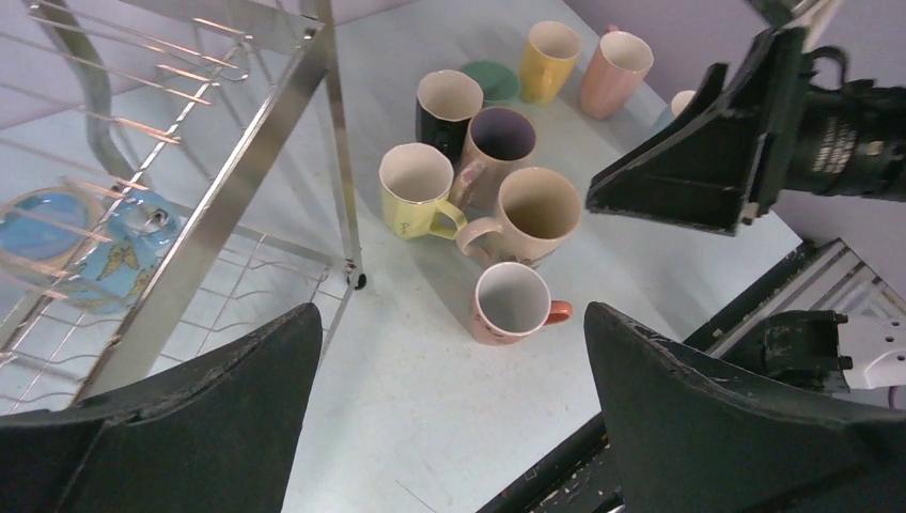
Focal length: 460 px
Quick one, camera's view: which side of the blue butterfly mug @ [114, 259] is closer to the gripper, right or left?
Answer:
Right
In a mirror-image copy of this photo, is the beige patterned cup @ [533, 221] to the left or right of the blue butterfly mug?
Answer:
Left
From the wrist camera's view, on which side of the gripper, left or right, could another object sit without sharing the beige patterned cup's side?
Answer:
Left
